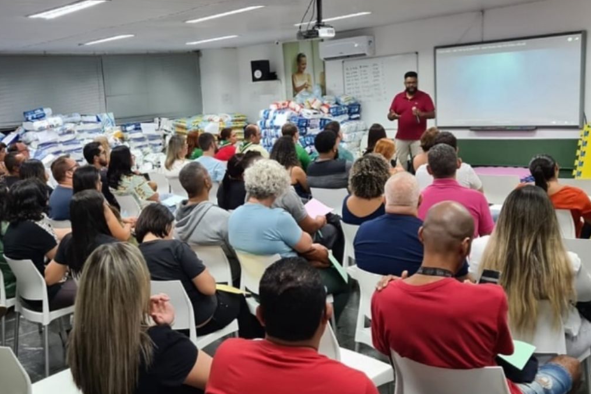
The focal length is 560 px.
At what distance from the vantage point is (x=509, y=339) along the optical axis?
176cm

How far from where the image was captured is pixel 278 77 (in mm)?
11991

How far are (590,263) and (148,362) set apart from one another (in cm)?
238

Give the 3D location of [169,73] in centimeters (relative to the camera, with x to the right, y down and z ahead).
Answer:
(-287, -281, 1256)

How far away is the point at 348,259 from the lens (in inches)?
163

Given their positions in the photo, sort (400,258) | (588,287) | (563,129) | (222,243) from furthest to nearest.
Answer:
1. (563,129)
2. (222,243)
3. (400,258)
4. (588,287)

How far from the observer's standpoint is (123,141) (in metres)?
10.9

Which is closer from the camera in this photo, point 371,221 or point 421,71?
point 371,221

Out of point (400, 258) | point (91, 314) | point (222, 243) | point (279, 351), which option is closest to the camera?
point (279, 351)

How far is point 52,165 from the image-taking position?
188 inches

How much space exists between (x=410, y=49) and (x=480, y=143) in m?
2.04

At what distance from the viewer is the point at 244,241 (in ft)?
10.3

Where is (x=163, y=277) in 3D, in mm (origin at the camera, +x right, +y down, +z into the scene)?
(-641, 389, 2702)

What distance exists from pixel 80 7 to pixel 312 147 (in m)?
5.29

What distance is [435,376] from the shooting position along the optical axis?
5.92 ft

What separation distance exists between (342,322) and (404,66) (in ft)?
22.0

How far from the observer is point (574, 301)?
2275 millimetres

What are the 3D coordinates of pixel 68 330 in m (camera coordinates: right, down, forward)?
(-1.63, 0.96, 4.01)

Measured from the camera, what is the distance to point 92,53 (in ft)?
36.7

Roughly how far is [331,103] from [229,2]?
4646 millimetres

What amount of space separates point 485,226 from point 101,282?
2366 millimetres

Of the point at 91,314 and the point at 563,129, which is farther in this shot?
the point at 563,129

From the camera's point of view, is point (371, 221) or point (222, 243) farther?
point (222, 243)
